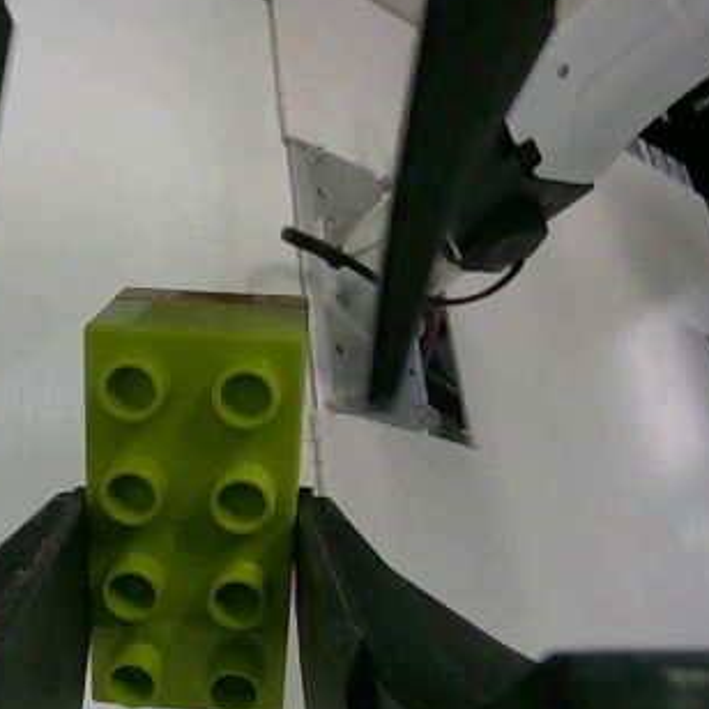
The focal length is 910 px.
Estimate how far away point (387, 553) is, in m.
0.501
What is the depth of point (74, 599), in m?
0.126
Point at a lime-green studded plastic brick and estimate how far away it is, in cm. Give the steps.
Position in the image: (196, 376)
Edge pixels: (91, 497), (293, 508)
Size in pixels = sqrt((293 - 91)**2 + (508 - 497)**2) = 202 px
Physical size ~ 3.0 cm
Depth = focal length * physical size / size in pixels = 910 * 3.0 / 202 = 13.5 cm
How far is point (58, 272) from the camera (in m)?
0.457
